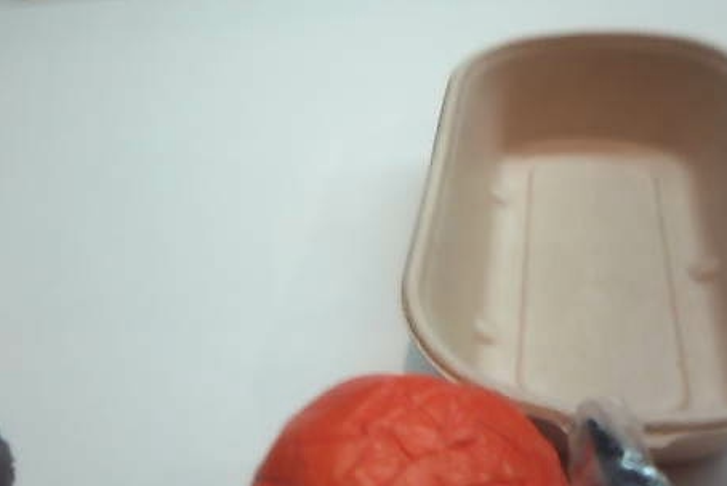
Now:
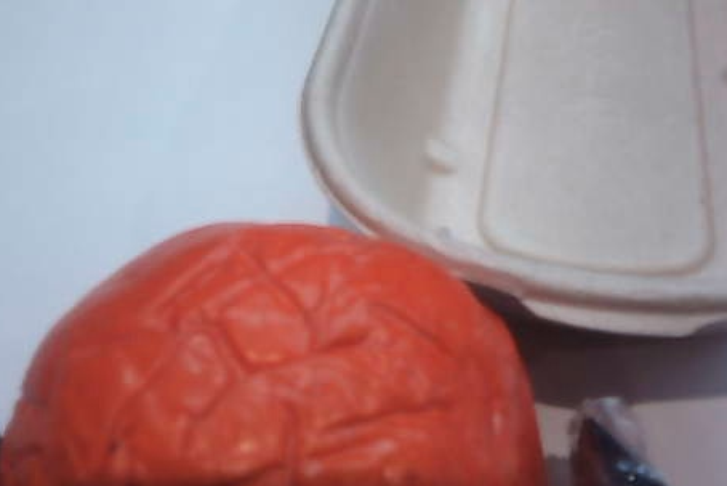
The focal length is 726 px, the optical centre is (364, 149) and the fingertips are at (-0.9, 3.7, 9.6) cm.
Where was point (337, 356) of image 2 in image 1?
[460, 451]
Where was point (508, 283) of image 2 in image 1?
[551, 415]
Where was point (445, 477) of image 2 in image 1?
out of view
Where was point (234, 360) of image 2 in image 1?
[402, 452]
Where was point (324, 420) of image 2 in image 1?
out of view
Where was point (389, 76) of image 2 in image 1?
[451, 272]
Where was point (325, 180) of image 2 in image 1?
[423, 346]
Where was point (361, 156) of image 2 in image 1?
[440, 330]
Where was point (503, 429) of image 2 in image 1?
out of view
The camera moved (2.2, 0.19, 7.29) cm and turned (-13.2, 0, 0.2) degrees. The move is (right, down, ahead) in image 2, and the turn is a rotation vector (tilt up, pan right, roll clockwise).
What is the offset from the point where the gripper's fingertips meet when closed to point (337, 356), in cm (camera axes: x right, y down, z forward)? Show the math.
In image 1: (460, 451)
Lens distortion: small
Without the rotation = (460, 451) rotated by (13.2, 0, -0.2) degrees = (455, 269)
Shift in x = 455 - 337 = 118 px
Pixels from centre = 455 - 364 = 91 px
Depth = (focal length * move right - pixels from centre * move ahead) / shift = (726 * 2.2 - 91 * 7.29) / 118 = (1597.2 - 663.39) / 118 = 933.81 / 118 = 7.9 cm
Right of the camera = (x - centre x) * depth / focal length = (337 - 364) * 7.9 / 726 = -0.3 cm
Down from the camera = (y - centre y) * depth / focal length = (356 - 149) * 7.9 / 726 = 2.3 cm
From the fingertips = (right, down, depth) - fingertips = (-0.3, 2.3, 7.9) - (-0.9, 3.7, 9.6) = (0.6, -1.4, -1.7) cm
Between the fingers? no
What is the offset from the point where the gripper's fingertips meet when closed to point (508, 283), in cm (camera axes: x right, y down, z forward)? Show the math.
In image 1: (551, 415)
Lens distortion: small
Without the rotation = (551, 415) rotated by (13.2, 0, -0.2) degrees = (541, 237)
Shift in y = 237 - 283 = -46 px
Pixels from centre = 237 - 149 = 88 px
Depth = (focal length * move down - pixels from centre * move ahead) / shift = (726 * 0.19 - 88 * 7.29) / (-46) = (137.94 - 641.52) / (-46) = -503.58 / (-46) = 10.9 cm
Right of the camera = (x - centre x) * depth / focal length = (508 - 364) * 10.9 / 726 = 2.2 cm
Down from the camera = (y - centre y) * depth / focal length = (283 - 149) * 10.9 / 726 = 2.0 cm
From the fingertips = (right, down, depth) - fingertips = (2.2, 2.0, 10.9) - (-0.9, 3.7, 9.6) = (3.1, -1.7, 1.3) cm
Between the fingers? no
